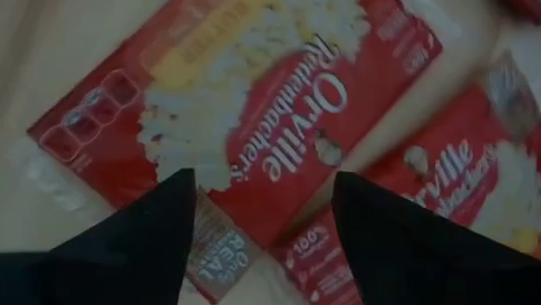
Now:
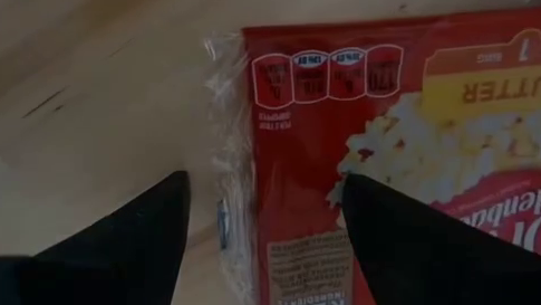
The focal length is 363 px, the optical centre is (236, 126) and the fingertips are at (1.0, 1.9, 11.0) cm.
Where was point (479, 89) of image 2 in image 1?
[192, 50]
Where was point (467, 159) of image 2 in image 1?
[225, 90]
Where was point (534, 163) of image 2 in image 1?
[274, 58]
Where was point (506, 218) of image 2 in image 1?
[293, 102]
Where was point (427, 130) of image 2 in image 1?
[181, 96]
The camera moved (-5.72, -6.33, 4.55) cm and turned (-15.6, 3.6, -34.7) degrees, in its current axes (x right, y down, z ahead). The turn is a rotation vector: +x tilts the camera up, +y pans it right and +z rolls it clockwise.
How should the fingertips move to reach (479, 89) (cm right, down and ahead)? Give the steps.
Same point in image 1: (192, 50)
Lens distortion: small
Without the rotation = (192, 50) rotated by (15.6, -3.6, 34.7) degrees = (253, -78)
Parallax in x = 253 − 479 = -226 px
Pixels from centre = 253 − 236 = 17 px
Depth = (focal length × move right − pixels from centre × move ahead) / parallax = (363 × (-5.72) − 17 × 4.55) / (-226) = (-2076.36 − 77.35) / (-226) = -2153.71 / (-226) = 9.5 cm
Right of the camera = (x − centre x) × depth / focal length = (479 − 236) × 9.5 / 363 = 6.4 cm
Down from the camera = (y − centre y) × depth / focal length = (89 − 126) × 9.5 / 363 = -1.0 cm
From the fingertips = (right, down, depth) − fingertips = (6.4, -1.0, 9.5) − (1.0, 1.9, 11.0) = (5.4, -2.9, -1.5) cm
Between the fingers? no
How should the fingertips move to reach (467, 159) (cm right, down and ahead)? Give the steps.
Same point in image 1: (225, 90)
Lens distortion: small
Without the rotation = (225, 90) rotated by (15.6, -3.6, 34.7) degrees = (256, -16)
Parallax in x = 256 − 467 = -211 px
Pixels from centre = 256 − 236 = 20 px
Depth = (focal length × move right − pixels from centre × move ahead) / parallax = (363 × (-5.72) − 20 × 4.55) / (-211) = (-2076.36 − 91) / (-211) = -2167.36 / (-211) = 10.3 cm
Right of the camera = (x − centre x) × depth / focal length = (467 − 236) × 10.3 / 363 = 6.6 cm
Down from the camera = (y − centre y) × depth / focal length = (159 − 126) × 10.3 / 363 = 0.9 cm
From the fingertips = (right, down, depth) − fingertips = (6.6, 0.9, 10.3) − (1.0, 1.9, 11.0) = (5.6, -1.0, -0.7) cm
Between the fingers? no
